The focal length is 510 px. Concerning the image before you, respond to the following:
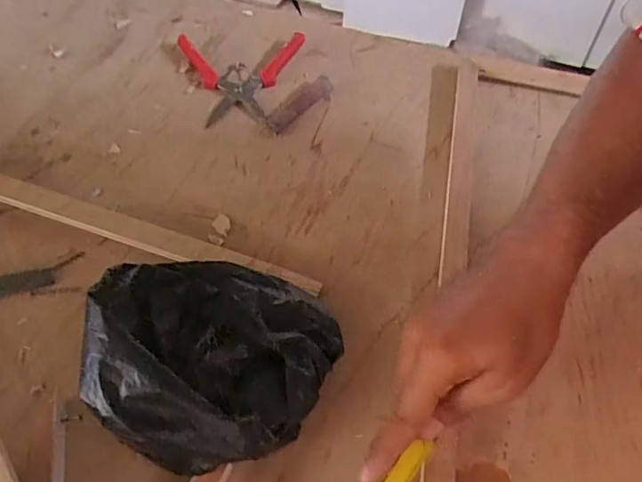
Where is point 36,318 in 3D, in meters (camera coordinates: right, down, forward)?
(-0.237, 0.065, 0.427)

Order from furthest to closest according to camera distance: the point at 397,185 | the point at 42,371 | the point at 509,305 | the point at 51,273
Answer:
the point at 397,185 → the point at 51,273 → the point at 42,371 → the point at 509,305

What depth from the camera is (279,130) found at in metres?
0.55

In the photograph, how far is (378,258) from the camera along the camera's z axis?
1.562 feet

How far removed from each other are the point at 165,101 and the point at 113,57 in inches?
4.81

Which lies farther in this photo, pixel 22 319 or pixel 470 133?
pixel 470 133

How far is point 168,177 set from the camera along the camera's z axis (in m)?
0.52

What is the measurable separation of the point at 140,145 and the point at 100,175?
54mm

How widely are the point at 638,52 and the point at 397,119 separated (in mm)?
280

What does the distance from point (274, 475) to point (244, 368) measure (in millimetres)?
78

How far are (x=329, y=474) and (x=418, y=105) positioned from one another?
418 millimetres

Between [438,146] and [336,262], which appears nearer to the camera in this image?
[336,262]

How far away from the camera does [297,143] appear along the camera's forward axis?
550mm

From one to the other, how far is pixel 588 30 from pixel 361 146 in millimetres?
1713

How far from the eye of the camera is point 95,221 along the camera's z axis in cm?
45.3

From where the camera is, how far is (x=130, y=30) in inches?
25.13

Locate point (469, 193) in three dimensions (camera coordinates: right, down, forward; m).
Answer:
(0.152, -0.049, 0.528)

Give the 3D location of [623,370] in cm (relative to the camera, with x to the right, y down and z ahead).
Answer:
(24.9, 10.6, 42.3)

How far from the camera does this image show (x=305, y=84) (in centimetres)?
59.7

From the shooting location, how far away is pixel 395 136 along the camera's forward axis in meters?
0.57

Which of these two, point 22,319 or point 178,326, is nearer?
point 178,326

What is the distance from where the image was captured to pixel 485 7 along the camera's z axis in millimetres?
1616

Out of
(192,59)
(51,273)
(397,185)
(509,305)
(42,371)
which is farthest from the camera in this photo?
(192,59)
